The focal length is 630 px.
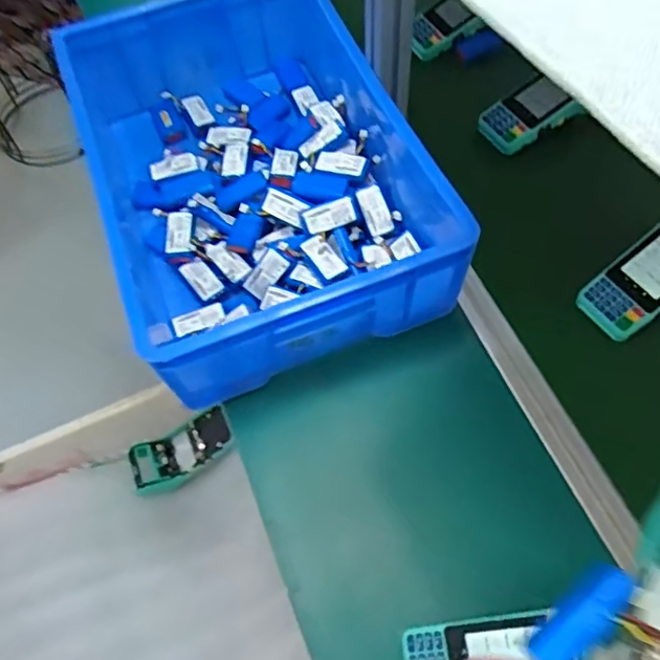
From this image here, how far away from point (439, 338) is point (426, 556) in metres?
0.243

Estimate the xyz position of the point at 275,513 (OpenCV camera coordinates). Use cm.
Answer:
(-5.7, 19.0, 65.1)

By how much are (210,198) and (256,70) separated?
0.900ft

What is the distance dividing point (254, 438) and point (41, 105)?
1905 mm

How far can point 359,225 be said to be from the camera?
773mm

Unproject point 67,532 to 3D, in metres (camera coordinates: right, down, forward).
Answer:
(-0.380, 0.293, 0.913)

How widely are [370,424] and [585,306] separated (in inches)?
11.34

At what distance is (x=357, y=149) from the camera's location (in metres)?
0.826

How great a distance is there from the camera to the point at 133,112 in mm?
943

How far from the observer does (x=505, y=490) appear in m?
0.652

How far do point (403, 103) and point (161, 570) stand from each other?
28.56 inches

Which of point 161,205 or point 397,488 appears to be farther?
point 161,205

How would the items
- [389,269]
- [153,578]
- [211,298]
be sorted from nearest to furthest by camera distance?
[389,269]
[211,298]
[153,578]

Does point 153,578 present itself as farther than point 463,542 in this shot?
Yes

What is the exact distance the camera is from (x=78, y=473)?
0.963m

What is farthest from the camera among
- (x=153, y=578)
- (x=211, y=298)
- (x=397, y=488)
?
(x=153, y=578)

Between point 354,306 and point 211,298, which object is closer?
point 354,306

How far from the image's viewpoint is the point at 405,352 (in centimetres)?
73.8

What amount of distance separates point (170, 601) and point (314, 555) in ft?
1.230

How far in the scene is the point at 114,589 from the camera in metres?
0.893

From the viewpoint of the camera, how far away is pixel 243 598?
915mm

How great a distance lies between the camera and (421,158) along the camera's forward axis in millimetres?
687

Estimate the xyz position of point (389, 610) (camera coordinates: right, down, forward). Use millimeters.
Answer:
(58, 273, 618)
